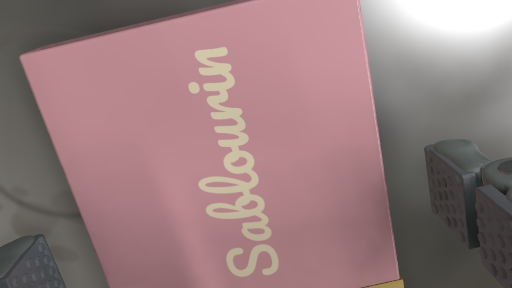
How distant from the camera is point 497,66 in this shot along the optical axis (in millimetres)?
170

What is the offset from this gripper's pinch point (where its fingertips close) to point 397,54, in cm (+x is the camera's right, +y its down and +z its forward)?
(5.4, -5.5, 1.9)

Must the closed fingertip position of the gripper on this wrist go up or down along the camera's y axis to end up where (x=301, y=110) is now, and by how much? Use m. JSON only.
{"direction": "up", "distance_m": 0.033}

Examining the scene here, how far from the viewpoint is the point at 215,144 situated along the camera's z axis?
0.435 ft

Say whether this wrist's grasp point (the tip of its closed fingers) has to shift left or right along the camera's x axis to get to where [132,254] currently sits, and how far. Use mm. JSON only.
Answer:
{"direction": "left", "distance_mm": 32}

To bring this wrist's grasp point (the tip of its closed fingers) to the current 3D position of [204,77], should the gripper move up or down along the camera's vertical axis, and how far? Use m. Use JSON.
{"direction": "up", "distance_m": 0.041}

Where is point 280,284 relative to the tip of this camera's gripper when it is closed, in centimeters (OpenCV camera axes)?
(1.3, 2.0, 0.1)

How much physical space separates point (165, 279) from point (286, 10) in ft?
0.283

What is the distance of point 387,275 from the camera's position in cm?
14.9

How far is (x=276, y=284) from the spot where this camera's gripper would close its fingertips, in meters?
0.023

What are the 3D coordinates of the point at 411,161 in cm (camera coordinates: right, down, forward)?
(5.8, 0.7, 18.1)

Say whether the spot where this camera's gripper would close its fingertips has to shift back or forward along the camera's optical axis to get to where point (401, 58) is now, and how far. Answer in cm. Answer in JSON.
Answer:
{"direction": "forward", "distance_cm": 2.0}

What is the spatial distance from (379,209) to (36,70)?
0.334 ft

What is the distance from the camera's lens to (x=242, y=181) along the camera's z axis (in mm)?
137

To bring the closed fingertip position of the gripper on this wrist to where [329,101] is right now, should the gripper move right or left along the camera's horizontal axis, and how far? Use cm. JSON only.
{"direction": "right", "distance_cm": 2.5}

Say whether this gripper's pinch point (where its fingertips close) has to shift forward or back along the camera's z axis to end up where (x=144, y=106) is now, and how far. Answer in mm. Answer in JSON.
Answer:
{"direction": "back", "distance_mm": 20}

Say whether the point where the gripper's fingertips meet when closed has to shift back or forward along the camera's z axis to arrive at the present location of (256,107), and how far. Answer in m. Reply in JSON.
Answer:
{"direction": "back", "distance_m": 0.018}

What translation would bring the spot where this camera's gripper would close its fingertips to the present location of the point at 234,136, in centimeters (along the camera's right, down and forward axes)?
(-0.1, -2.6, -1.6)

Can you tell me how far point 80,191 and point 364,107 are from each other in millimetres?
82

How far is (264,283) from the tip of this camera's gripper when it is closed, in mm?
21
